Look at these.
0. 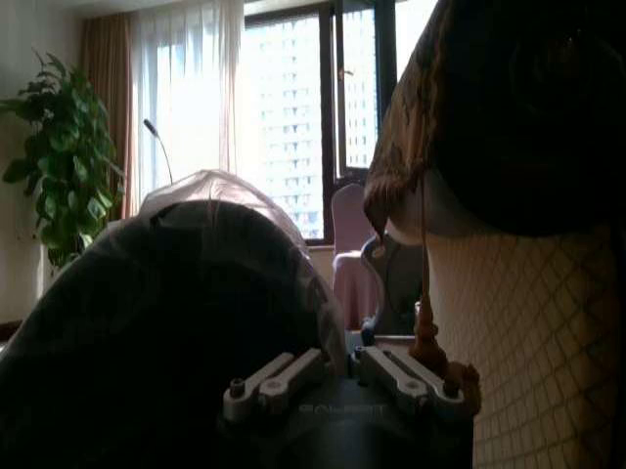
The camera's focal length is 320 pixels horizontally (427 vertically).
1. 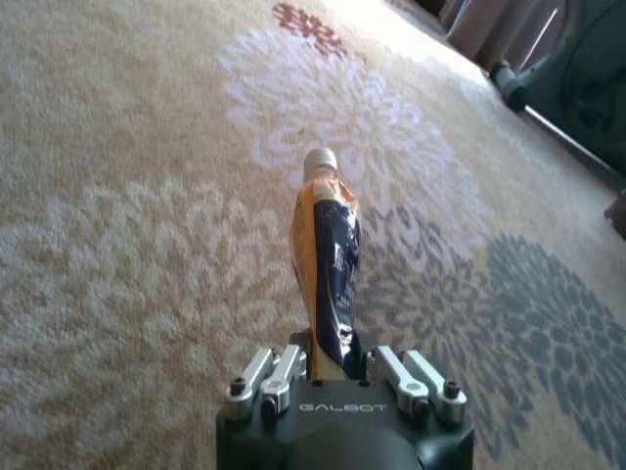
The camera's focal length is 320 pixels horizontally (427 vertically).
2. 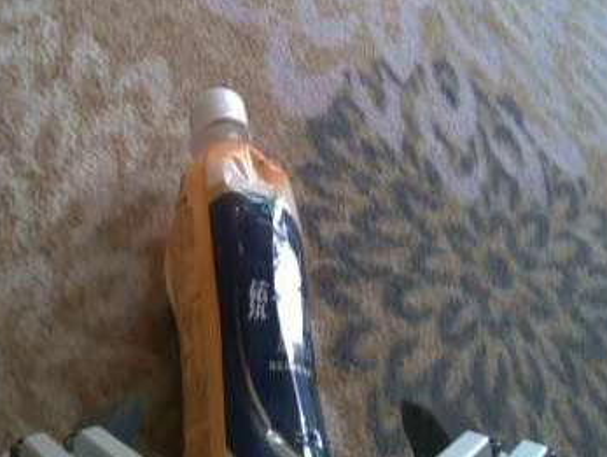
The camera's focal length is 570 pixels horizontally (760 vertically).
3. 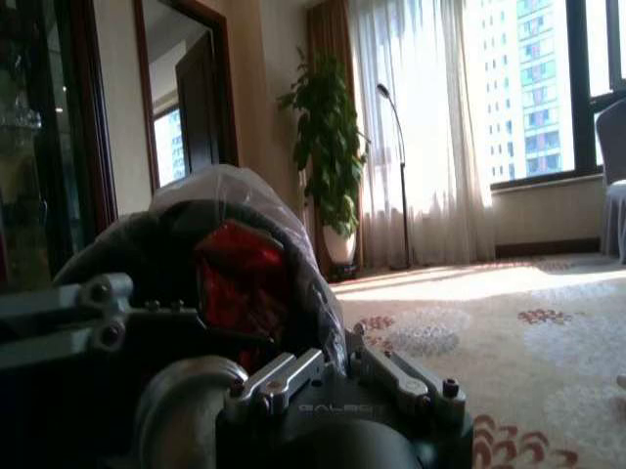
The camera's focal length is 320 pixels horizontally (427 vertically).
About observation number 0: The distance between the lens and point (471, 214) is 0.3 m.
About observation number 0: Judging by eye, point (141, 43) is 3.2 m from the camera.
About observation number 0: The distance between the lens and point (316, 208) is 3.1 m.
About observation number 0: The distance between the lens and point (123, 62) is 3.1 m.
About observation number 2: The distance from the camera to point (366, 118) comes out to 0.4 m.
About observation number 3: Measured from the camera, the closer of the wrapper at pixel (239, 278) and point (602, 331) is the wrapper at pixel (239, 278).
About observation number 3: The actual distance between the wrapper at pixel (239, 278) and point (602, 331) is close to 1.6 m.
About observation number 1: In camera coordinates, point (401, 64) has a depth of 1.0 m.
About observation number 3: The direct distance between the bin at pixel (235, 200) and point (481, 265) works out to 3.0 m.
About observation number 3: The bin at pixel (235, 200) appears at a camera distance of 0.2 m.
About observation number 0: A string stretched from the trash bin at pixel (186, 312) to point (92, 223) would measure 2.9 m.
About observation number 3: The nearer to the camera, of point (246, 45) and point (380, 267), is point (246, 45).
